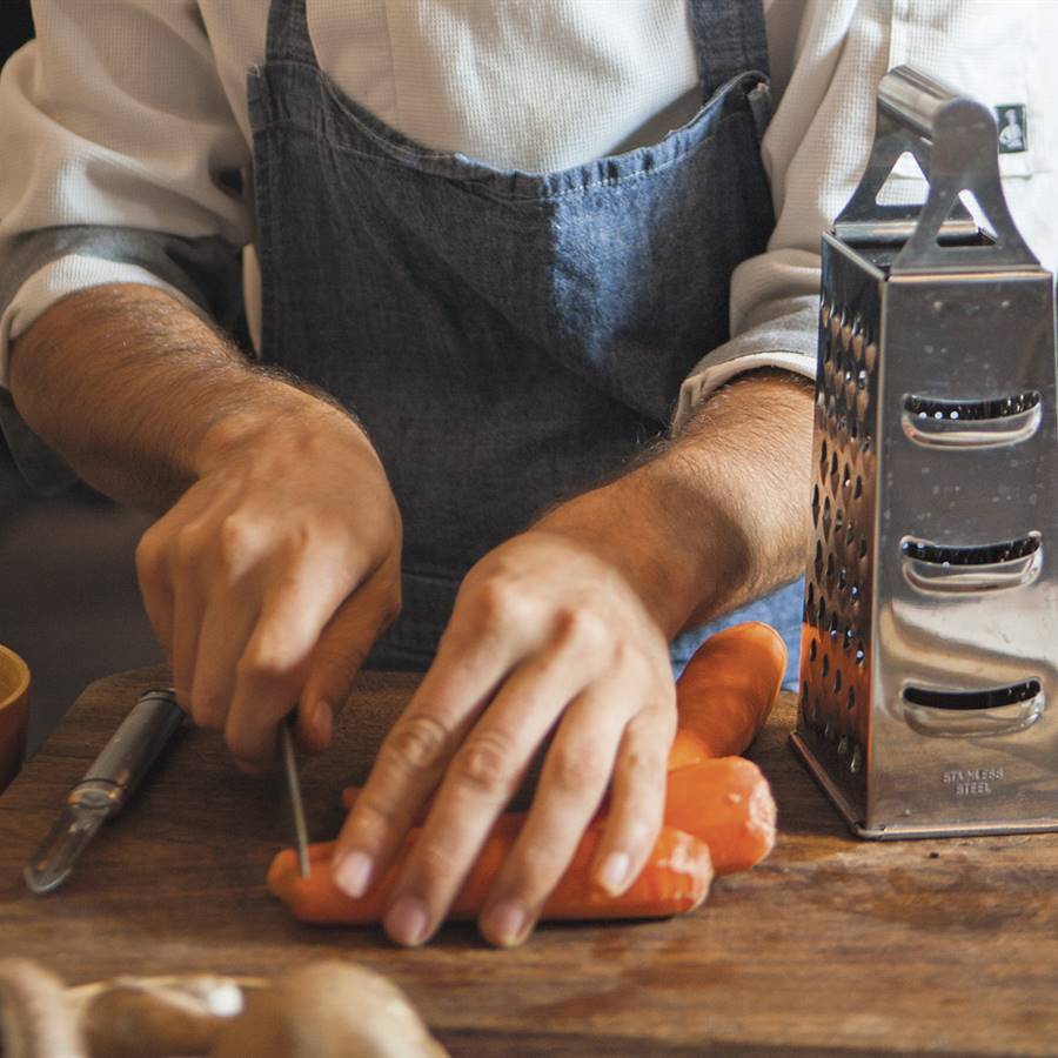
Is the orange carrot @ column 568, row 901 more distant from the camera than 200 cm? no
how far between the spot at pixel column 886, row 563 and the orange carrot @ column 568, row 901 18.5 cm or so.
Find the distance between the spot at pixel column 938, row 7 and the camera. It's about 116.3 cm away.
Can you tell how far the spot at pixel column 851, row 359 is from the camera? 95.3 cm.
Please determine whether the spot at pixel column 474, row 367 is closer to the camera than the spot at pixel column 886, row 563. no
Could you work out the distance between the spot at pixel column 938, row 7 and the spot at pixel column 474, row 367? About 31.6 cm, straight-line.
